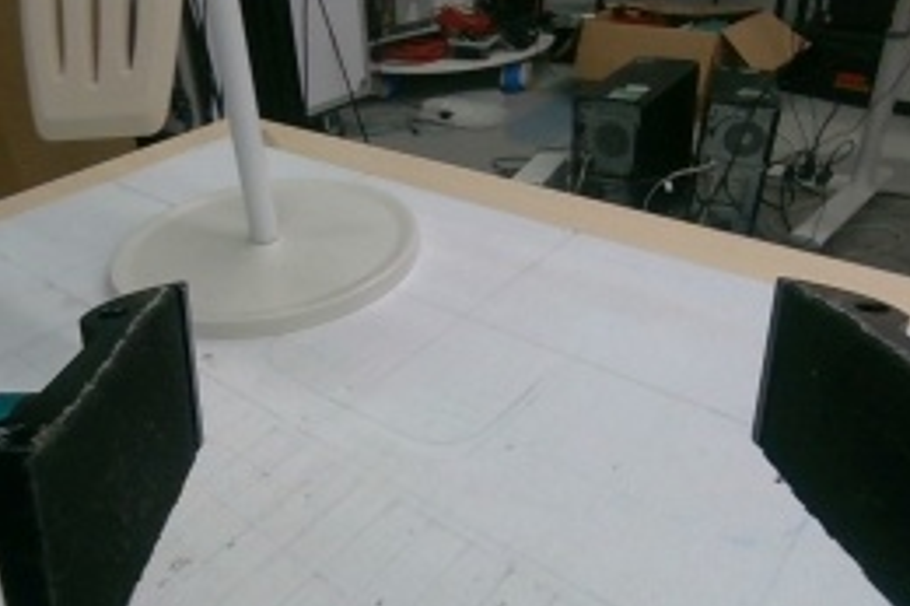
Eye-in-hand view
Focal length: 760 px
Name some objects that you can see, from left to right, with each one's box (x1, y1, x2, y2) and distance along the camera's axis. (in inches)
1. black computer tower: [570, 60, 696, 214]; 67.2 in
2. cardboard box: [574, 0, 805, 102]; 94.0 in
3. black computer tower: [696, 67, 780, 235]; 65.4 in

